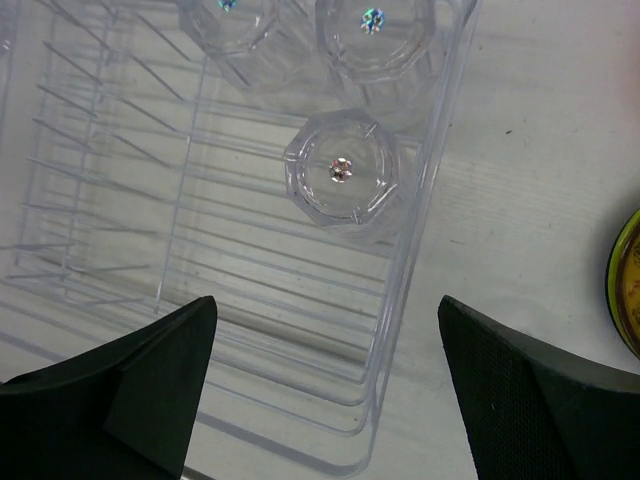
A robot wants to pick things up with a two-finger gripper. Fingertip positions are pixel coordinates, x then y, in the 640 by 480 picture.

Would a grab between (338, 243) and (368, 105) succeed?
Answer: Yes

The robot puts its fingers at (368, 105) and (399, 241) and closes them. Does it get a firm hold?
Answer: Yes

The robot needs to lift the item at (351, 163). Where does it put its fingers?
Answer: [[316, 235], [394, 113]]

